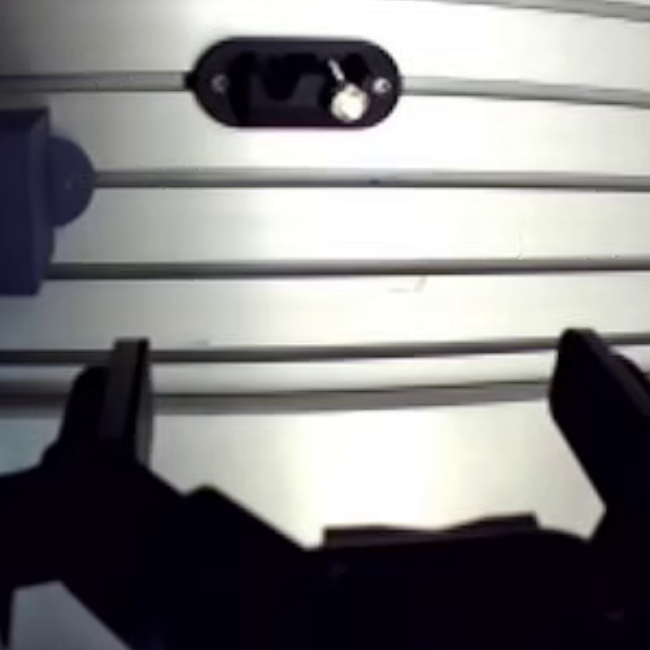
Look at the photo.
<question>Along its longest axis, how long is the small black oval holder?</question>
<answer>10.9 cm</answer>
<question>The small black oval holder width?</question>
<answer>4.5 cm</answer>
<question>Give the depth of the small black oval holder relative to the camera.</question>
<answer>40.3 cm</answer>
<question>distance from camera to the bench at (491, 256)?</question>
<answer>45.6 cm</answer>
